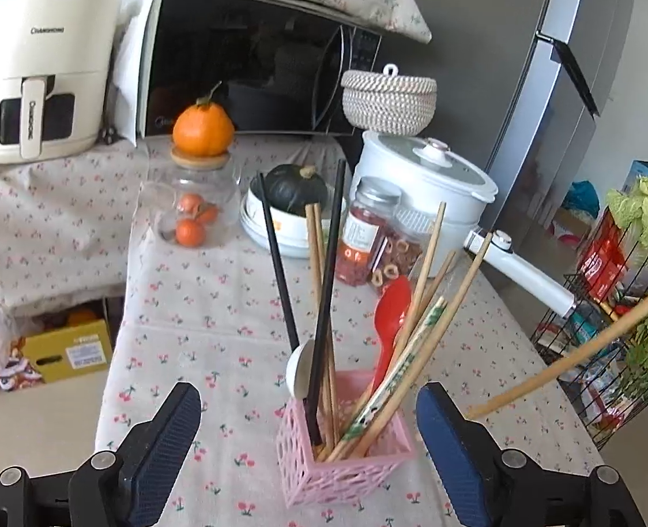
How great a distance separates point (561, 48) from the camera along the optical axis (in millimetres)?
525

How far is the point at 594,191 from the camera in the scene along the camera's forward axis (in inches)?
81.59

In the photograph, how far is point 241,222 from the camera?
20.51 inches

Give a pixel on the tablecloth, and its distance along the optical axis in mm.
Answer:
[218,310], 400 mm

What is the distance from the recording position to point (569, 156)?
952mm

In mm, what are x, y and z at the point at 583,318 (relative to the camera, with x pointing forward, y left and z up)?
(534, -492, -90)

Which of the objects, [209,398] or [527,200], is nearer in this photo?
[209,398]

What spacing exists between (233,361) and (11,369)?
19.97 inches

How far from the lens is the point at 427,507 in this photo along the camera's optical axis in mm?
261

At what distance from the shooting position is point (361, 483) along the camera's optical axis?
22.7 centimetres

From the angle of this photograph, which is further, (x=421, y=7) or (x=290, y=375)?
(x=421, y=7)

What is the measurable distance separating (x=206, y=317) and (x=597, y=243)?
2.172ft

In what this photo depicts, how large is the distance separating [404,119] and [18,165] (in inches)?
24.95

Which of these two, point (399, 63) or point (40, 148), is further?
point (399, 63)

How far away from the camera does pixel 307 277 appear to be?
500 millimetres

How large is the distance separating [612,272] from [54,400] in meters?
1.064

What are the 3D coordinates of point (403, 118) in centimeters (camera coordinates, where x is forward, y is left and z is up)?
(54.3, -13.1, 24.2)

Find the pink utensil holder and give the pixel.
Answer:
(345, 451)

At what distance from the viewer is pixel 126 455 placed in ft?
0.193
